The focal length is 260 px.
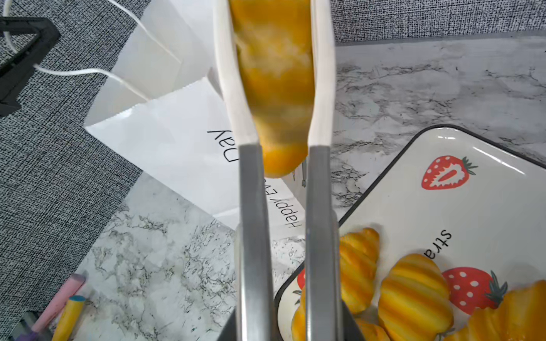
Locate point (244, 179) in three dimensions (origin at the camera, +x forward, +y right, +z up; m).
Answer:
(0.069, -0.007, -0.002)

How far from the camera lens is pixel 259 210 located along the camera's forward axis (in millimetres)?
66

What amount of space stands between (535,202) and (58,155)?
80.8cm

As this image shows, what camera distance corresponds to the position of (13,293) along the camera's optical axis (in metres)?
0.561

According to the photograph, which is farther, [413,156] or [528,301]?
[413,156]

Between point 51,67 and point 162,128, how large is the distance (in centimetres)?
51.8

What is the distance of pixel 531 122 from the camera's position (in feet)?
1.027

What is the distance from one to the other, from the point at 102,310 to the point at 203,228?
0.732 feet

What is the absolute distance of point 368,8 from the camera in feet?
1.654

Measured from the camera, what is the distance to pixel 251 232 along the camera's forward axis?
0.064 metres

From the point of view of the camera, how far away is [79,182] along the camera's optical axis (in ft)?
2.021

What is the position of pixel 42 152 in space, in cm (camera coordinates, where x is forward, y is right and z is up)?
(56.0, -46.0, 3.4)

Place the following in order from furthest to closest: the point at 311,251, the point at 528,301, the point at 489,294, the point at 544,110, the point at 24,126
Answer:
the point at 24,126
the point at 544,110
the point at 489,294
the point at 528,301
the point at 311,251

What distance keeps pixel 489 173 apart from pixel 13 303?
86.2 centimetres

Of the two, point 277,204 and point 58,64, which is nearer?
point 277,204

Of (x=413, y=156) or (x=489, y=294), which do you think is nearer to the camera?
(x=489, y=294)

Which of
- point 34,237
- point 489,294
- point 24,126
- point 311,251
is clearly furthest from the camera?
point 34,237

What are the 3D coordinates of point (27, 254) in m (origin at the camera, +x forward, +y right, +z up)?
(0.567, -0.491, -0.158)

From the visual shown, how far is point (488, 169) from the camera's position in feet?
1.002

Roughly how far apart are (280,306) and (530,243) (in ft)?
0.956

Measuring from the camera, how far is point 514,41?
1.239ft

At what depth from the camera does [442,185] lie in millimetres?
322

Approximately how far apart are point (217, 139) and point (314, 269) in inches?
6.73
